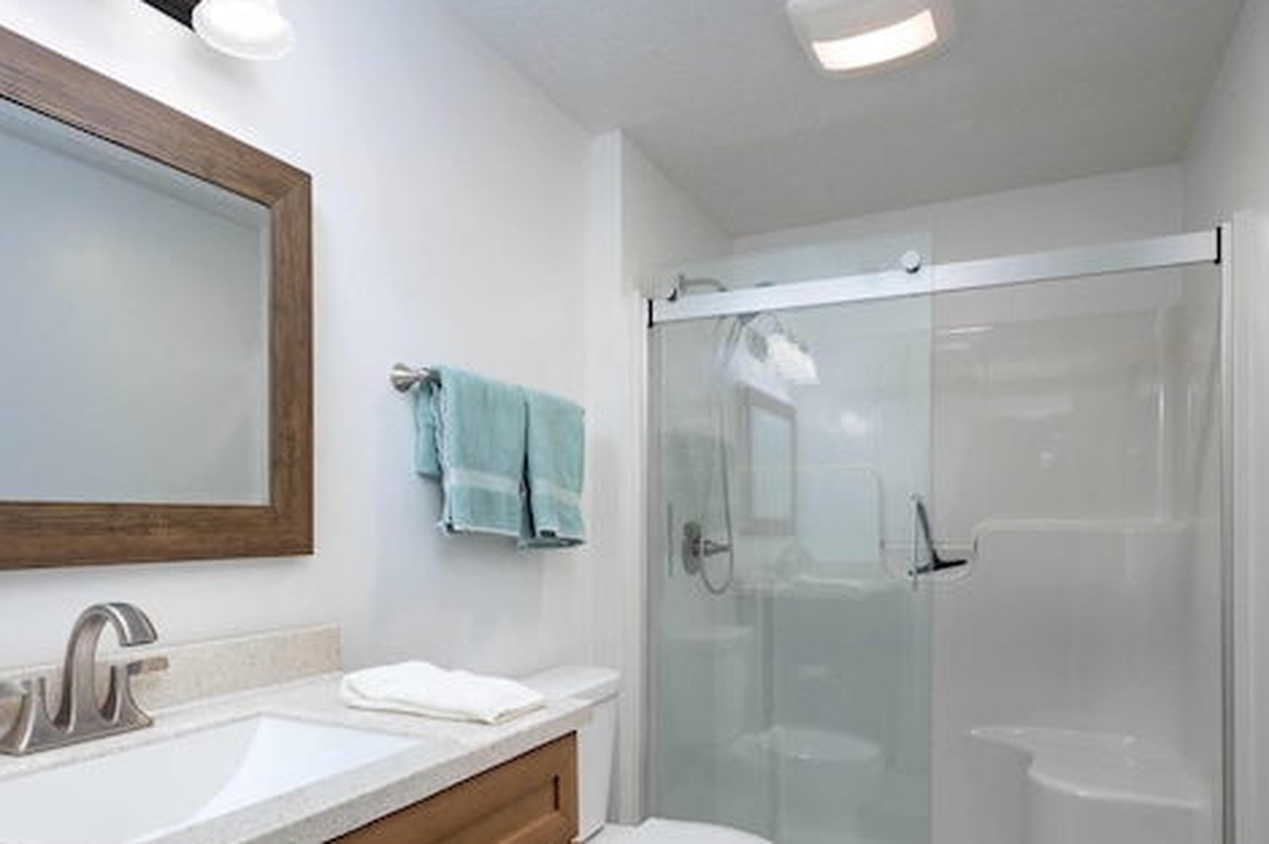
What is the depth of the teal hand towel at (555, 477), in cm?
188.2
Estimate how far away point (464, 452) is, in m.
1.67
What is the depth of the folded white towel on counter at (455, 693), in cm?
118.0
